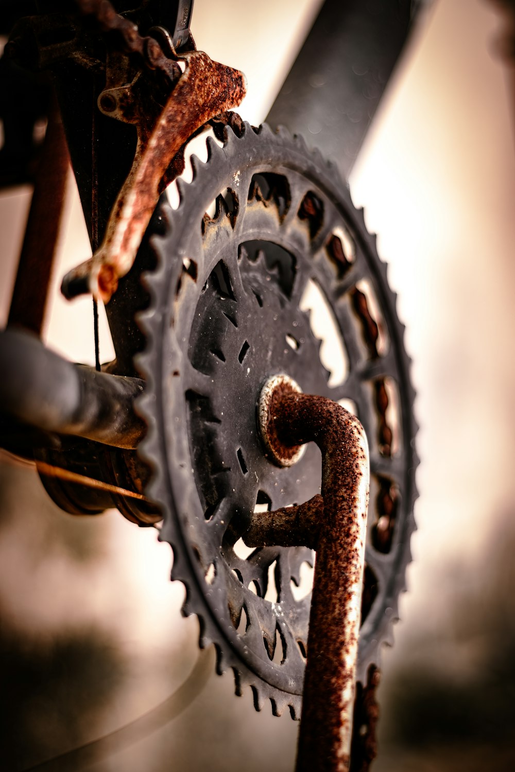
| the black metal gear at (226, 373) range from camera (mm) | 314 |
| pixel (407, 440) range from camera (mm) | 408 |
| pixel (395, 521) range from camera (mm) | 398 |
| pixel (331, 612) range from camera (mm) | 288 |
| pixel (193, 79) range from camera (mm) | 295 |
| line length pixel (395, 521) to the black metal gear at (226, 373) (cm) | 12.1 |
